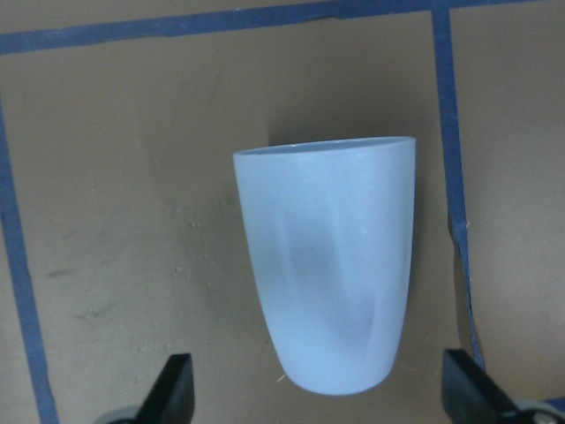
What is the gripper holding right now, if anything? Nothing that can be seen
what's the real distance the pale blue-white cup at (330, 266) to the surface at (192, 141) 4.0 inches
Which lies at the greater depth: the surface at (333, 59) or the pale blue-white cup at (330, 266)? The surface at (333, 59)
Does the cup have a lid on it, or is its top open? Its top is open, with no lid on it.
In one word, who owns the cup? Unknown
